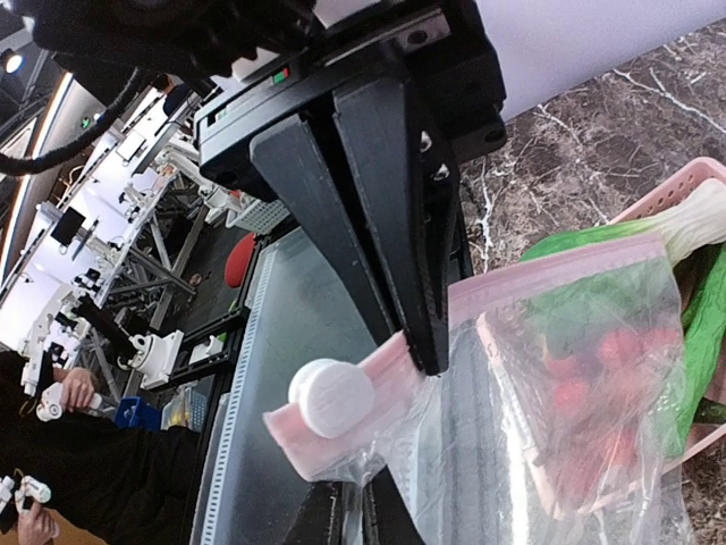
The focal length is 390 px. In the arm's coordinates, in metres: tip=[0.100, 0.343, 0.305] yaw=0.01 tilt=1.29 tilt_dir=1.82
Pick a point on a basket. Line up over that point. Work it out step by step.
Basket: at (678, 186)
Where the gripper would land: (354, 470)
Error right in the picture ≈ 0.218 m
Error up in the picture ≈ 0.224 m
Picture right, in the arm's axes = (cos(yaw), sin(yaw)) = (cos(0.01), sin(0.01)) = (1.000, 0.010)
Picture up, in the arm's axes = (-sin(yaw), cos(yaw)) = (-0.010, 1.000)
Move = error right * picture right + error up * picture up = 0.218 * (1.000, 0.010) + 0.224 * (-0.010, 1.000) = (0.216, 0.226) m
Target = tip + move = (0.100, 0.343) + (0.216, 0.226) = (0.316, 0.569) m
Distance to move = sqrt(0.216^2 + 0.226^2) = 0.313 m
Lined up already (within 0.02 m)? 0.313 >= 0.02, so no
